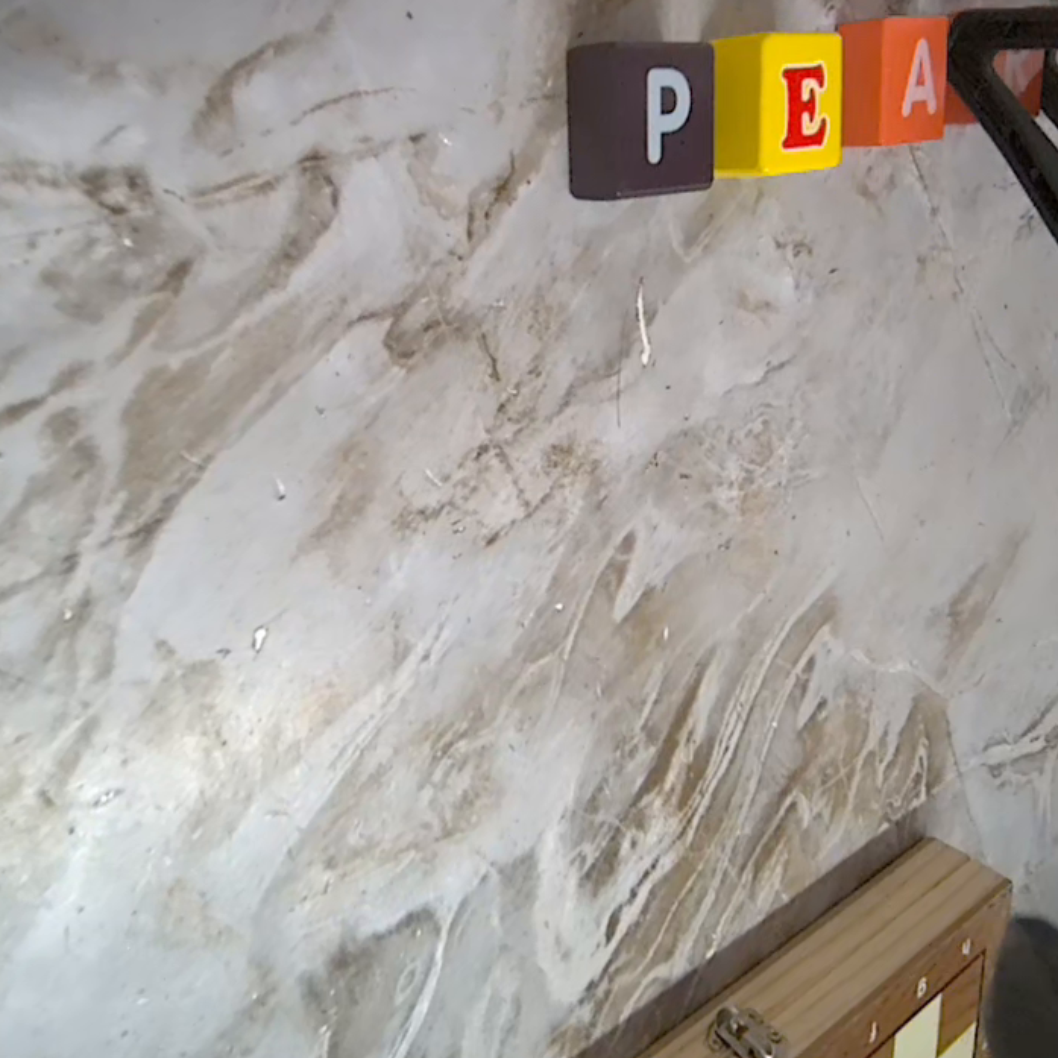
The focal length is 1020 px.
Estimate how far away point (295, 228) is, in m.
0.184
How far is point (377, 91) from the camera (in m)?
0.189
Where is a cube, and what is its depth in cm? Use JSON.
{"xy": [896, 94], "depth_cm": 26.1}
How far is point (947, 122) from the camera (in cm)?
28.7
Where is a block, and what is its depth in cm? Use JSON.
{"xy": [642, 88], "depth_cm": 20.9}
